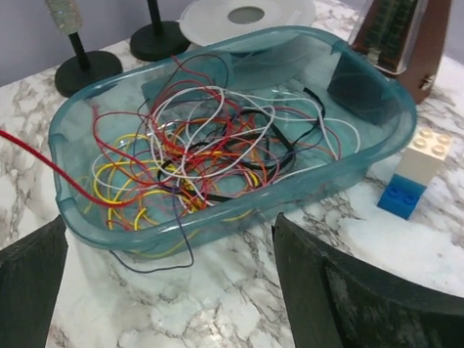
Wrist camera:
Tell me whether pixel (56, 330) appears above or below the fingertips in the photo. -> Below.
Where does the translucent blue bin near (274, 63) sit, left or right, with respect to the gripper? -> Right.
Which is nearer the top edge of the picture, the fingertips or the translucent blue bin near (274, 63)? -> The translucent blue bin near (274, 63).
